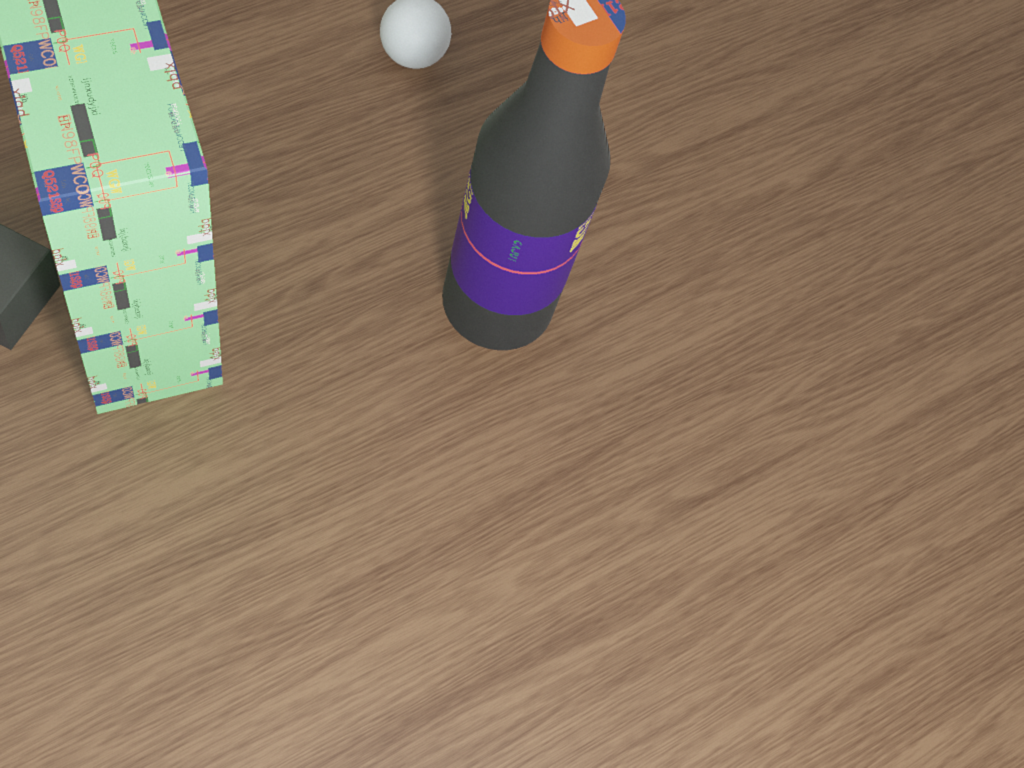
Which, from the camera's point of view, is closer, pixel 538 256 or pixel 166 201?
pixel 166 201

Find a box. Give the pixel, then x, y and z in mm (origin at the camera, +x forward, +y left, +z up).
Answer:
(118,192), at (514, 146, 71)

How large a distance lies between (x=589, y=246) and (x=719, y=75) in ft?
0.49

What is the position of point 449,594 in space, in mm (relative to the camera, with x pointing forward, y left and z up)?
(666, 30, -101)

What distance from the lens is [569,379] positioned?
2.377 feet

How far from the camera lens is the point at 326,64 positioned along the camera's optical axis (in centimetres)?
78.4

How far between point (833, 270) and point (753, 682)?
24.3 centimetres

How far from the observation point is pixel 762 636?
2.237ft

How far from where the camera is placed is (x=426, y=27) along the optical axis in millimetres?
760

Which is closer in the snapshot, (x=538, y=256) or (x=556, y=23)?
(x=556, y=23)

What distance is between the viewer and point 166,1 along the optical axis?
0.79 meters

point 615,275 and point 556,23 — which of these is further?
point 615,275

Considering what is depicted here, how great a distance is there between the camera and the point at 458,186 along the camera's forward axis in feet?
2.51

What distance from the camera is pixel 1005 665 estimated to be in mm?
696

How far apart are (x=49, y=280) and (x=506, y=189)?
0.24 m

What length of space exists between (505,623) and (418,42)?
320 mm

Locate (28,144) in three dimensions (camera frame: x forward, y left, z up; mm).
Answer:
(512, 178, 88)

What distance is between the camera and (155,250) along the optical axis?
0.56 meters
